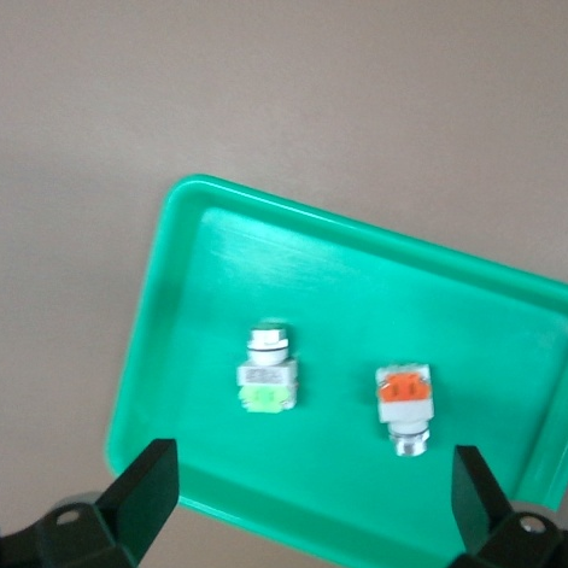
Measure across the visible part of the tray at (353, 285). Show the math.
Actual size ≈ 24.9 cm
Edges: (308, 552), (403, 237)
Size in the image = √((403 − 308)² + (552 − 237)²) = 329 px
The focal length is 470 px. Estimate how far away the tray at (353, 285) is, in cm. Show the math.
Depth = focal length × actual size / size in the image = 470 × 24.9 / 329 = 35.6 cm
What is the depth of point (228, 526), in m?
0.39
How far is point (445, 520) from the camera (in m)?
0.37
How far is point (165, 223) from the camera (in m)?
0.34
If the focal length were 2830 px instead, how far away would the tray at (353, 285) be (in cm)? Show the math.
Depth = focal length × actual size / size in the image = 2830 × 24.9 / 329 = 214.2 cm
